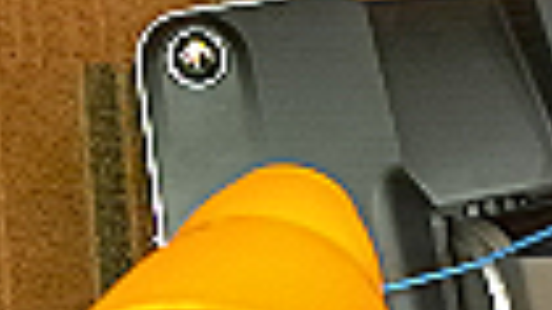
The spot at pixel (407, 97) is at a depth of 0.489m.
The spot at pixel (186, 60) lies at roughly 0.430m from the camera.
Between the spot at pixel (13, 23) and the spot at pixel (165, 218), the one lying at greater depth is the spot at pixel (13, 23).
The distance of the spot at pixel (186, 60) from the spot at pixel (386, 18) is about 0.225m.
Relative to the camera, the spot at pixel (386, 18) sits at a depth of 0.516m.
